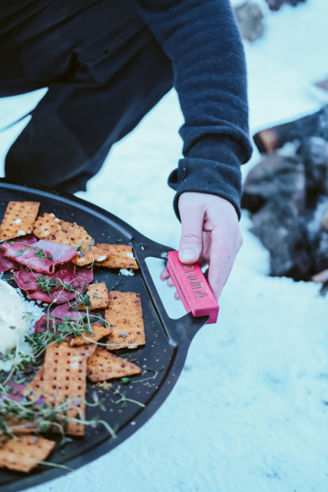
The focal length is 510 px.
length (the cracker at (65, 381)):
0.09 m.
gripper opening for the cracker at (65, 381):
0.04 m.
the pink meat slice at (56, 292) longest visible dimension:
0.09 m.
the cracker at (65, 381) camera depth:
0.50 m.
